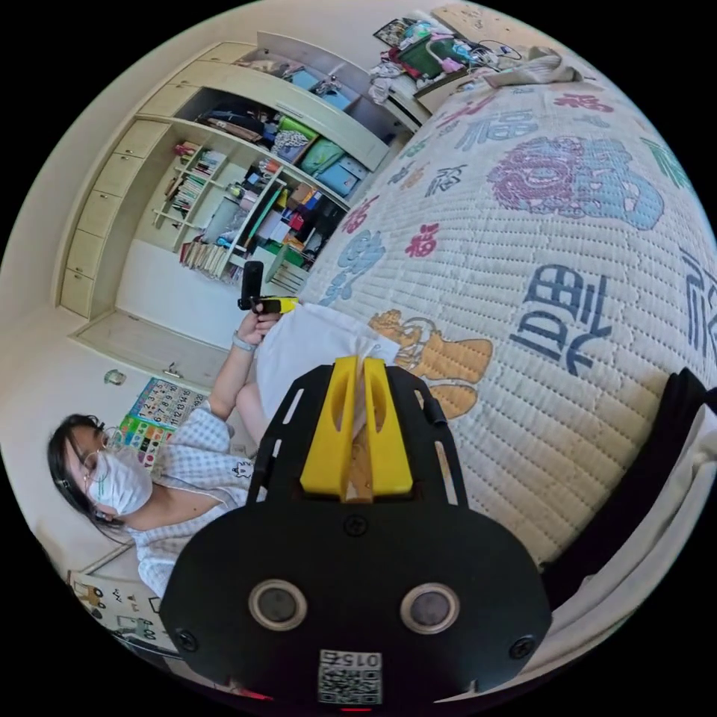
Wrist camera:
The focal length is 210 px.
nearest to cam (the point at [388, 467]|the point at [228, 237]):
The point at [388, 467].
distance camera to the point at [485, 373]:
12.9 cm.
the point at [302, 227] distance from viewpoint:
199.9 cm.
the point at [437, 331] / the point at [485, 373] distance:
6.0 cm.
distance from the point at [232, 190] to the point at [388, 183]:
224.5 cm.
